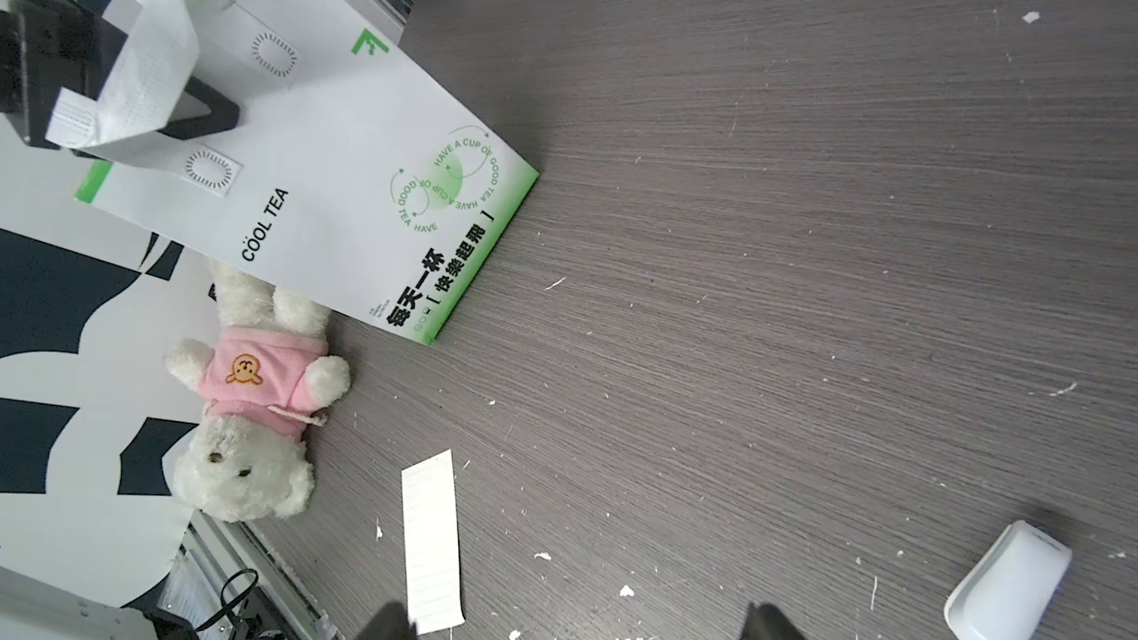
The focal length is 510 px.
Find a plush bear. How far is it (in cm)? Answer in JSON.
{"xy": [270, 377], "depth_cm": 56.2}
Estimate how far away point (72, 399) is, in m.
0.594
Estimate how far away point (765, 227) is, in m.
0.360
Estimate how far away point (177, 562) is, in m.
0.714
